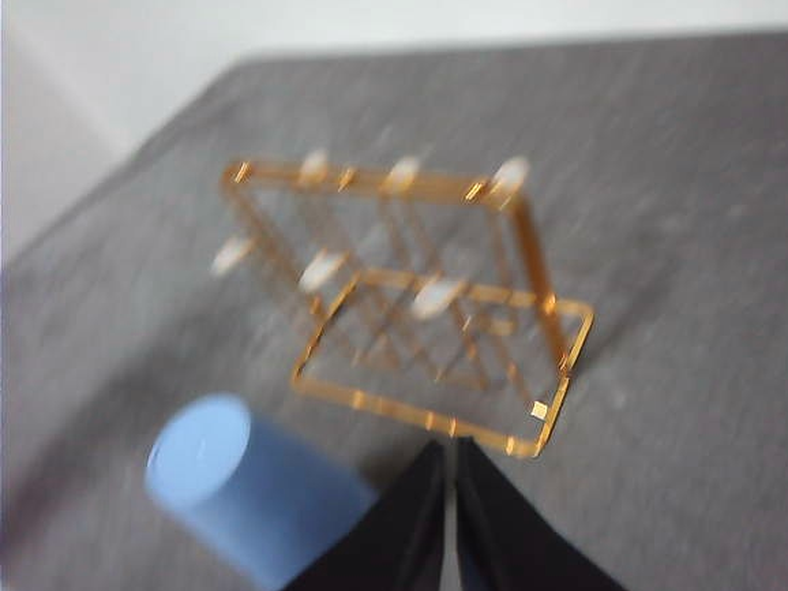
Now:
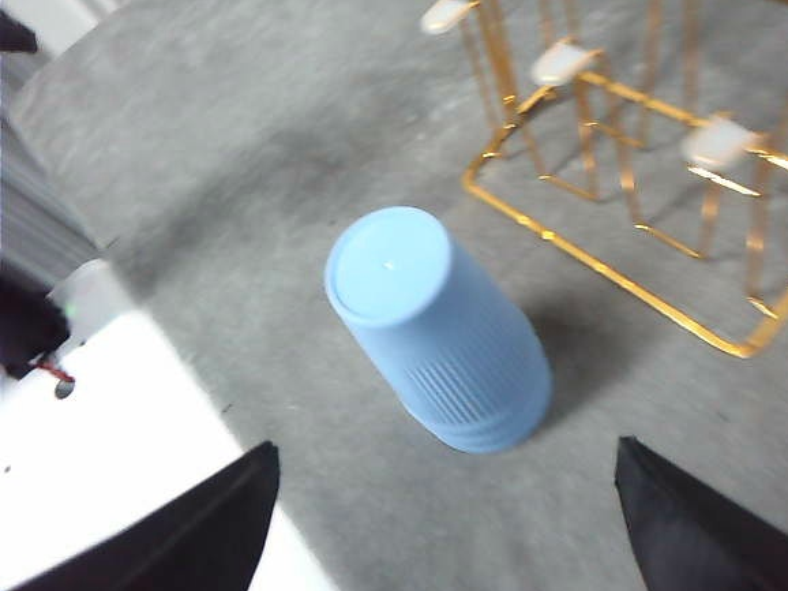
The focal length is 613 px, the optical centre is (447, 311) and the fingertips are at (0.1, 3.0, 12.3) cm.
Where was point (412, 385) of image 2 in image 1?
[255, 556]
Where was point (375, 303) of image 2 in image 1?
[191, 479]
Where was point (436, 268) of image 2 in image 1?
[241, 438]
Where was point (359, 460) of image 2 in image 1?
out of view
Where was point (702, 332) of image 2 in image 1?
[503, 444]
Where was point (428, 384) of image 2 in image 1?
[268, 549]
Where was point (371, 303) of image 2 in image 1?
[187, 479]
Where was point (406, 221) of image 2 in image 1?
[214, 409]
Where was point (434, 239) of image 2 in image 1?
[238, 416]
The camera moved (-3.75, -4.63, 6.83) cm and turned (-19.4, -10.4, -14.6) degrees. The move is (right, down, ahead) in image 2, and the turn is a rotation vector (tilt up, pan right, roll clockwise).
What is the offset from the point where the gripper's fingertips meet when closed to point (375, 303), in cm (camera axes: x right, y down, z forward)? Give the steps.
In image 1: (191, 479)
Lens distortion: small
Corrected for the turn = (191, 479) rotated by (19.4, 10.4, 14.6) degrees = (311, 215)
Parallax in y = 215 - 303 = -88 px
Pixels from centre = 215 - 311 = -96 px
Depth = (focal length * move down - pixels from centre * move ahead) / parallax = (613 * (-4.63) - (-96) * 6.83) / (-88) = (-2838.19 - (-655.68)) / (-88) = -2182.51 / (-88) = 24.8 cm
Right of the camera = (x - centre x) * depth / focal length = (375 - 447) * 24.8 / 613 = -2.9 cm
Down from the camera = (y - centre y) * depth / focal length = (303 - 311) * 24.8 / 613 = -0.3 cm
From the fingertips = (right, down, depth) - fingertips = (-2.9, -0.3, 24.8) - (0.1, 3.0, 12.3) = (-3.0, -3.3, 12.5) cm
Between the fingers? no
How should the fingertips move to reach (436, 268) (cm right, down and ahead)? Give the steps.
In image 1: (241, 438)
Lens distortion: small
Corrected for the turn = (241, 438) rotated by (19.4, 10.4, 14.6) degrees = (361, 189)
Parallax in y = 189 - 268 = -79 px
Pixels from centre = 189 - 311 = -122 px
Depth = (focal length * move down - pixels from centre * move ahead) / parallax = (613 * (-4.63) - (-122) * 6.83) / (-79) = (-2838.19 - (-833.26)) / (-79) = -2004.93 / (-79) = 25.4 cm
Right of the camera = (x - centre x) * depth / focal length = (436 - 447) * 25.4 / 613 = -0.5 cm
Down from the camera = (y - centre y) * depth / focal length = (268 - 311) * 25.4 / 613 = -1.8 cm
From the fingertips = (right, down, depth) - fingertips = (-0.5, -1.8, 25.4) - (0.1, 3.0, 12.3) = (-0.6, -4.8, 13.1) cm
Between the fingers? no
